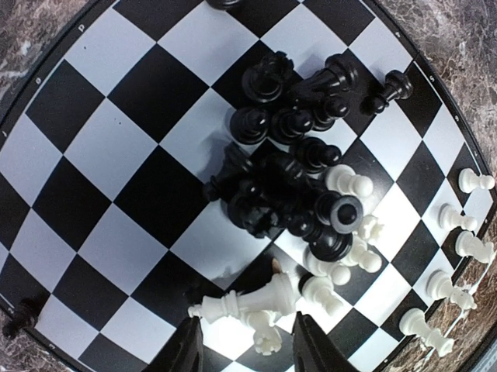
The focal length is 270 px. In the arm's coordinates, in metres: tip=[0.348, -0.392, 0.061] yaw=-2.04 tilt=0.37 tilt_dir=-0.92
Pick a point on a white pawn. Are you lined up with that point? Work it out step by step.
White pawn: pixel (413, 323)
Where the gripper would land: (242, 311)
Error right in the picture ≈ 0.108 m
Error up in the picture ≈ -0.036 m
Picture right, in the arm's axes = (cos(yaw), sin(yaw)) = (cos(-2.04), sin(-2.04)) = (-0.452, -0.892)
Picture up, in the arm's axes = (-sin(yaw), cos(yaw)) = (0.892, -0.452)
Move = error right × picture right + error up × picture up = 0.108 × (-0.452, -0.892) + (-0.036) × (0.892, -0.452) = (-0.081, -0.080) m
Target = tip + move = (0.348, -0.392) + (-0.081, -0.080) = (0.267, -0.472) m
Distance to move = √((-0.081)² + (-0.080)²) = 0.114 m
Lined up (within 0.02 m)? 0.114 ≥ 0.02, so no
